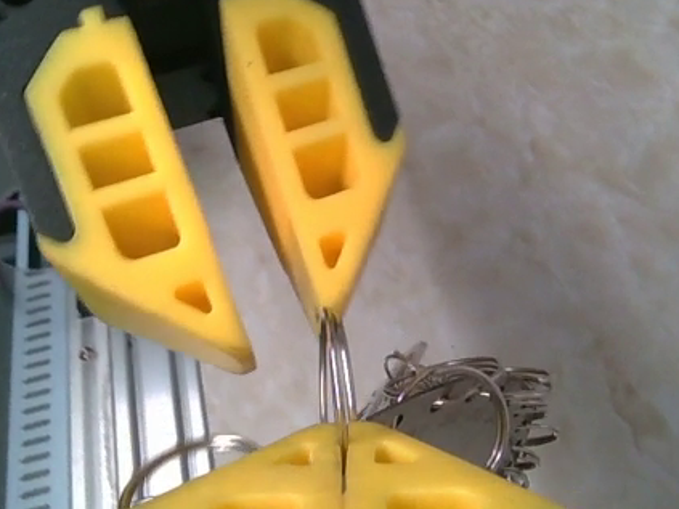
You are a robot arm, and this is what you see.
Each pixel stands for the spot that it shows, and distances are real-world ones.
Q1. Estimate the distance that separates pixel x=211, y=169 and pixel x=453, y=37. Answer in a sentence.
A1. The distance separating pixel x=211, y=169 and pixel x=453, y=37 is roughly 27.4 cm.

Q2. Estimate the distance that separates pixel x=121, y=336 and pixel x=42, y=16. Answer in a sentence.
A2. The distance separating pixel x=121, y=336 and pixel x=42, y=16 is roughly 37.8 cm.

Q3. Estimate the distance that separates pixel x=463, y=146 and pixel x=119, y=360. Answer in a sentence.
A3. The distance separating pixel x=463, y=146 and pixel x=119, y=360 is roughly 32.3 cm.

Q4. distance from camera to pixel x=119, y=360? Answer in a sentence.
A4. Relative to the camera, pixel x=119, y=360 sits at a depth of 44.9 cm.

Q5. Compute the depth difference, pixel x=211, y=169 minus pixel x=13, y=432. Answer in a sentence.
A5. With pixel x=13, y=432 set to zero depth, pixel x=211, y=169 sits at 10.9 cm.

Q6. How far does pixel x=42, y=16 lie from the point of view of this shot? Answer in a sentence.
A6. Seen from the camera, pixel x=42, y=16 lies at a depth of 10.8 cm.

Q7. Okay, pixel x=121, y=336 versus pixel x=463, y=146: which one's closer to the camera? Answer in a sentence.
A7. The nearer to the camera, of pixel x=121, y=336 and pixel x=463, y=146, is pixel x=121, y=336.

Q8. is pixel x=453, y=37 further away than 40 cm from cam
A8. yes

